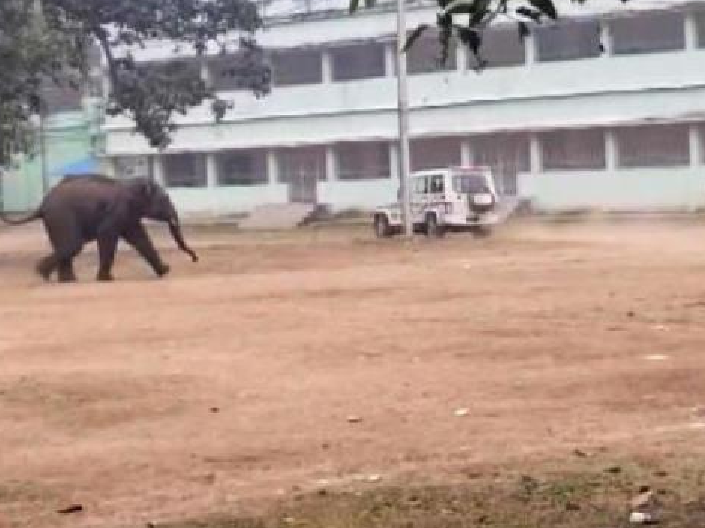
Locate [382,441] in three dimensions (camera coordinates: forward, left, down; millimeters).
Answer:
(10227, -163, 971)

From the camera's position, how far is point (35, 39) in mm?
30200

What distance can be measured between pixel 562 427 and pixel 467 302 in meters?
10.0

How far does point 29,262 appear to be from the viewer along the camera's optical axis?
1358 inches

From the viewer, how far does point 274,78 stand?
6168 cm

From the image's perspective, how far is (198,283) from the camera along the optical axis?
1060 inches

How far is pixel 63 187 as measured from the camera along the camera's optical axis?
30887 millimetres

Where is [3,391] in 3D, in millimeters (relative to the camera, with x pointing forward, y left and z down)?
(13321, 2472, 902)

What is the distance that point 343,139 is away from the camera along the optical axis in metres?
58.2

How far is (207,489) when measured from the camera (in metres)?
8.81

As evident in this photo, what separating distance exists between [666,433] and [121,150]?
183 ft

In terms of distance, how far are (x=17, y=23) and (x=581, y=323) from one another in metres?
15.5

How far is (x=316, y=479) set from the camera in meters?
8.97

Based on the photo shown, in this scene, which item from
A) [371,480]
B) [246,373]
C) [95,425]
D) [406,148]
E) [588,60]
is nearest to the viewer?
[371,480]

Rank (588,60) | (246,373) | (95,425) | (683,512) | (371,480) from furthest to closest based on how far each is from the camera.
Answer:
(588,60) → (246,373) → (95,425) → (371,480) → (683,512)

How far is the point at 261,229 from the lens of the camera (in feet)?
174

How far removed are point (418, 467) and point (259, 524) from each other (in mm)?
1729

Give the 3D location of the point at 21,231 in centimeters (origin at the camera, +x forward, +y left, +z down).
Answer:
(5243, 923, -92)

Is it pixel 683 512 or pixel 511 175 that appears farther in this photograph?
pixel 511 175

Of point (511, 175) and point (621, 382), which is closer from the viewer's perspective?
point (621, 382)

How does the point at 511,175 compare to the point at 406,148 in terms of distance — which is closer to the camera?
the point at 406,148

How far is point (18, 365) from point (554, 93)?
3911 cm

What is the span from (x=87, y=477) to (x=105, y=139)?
5736 centimetres
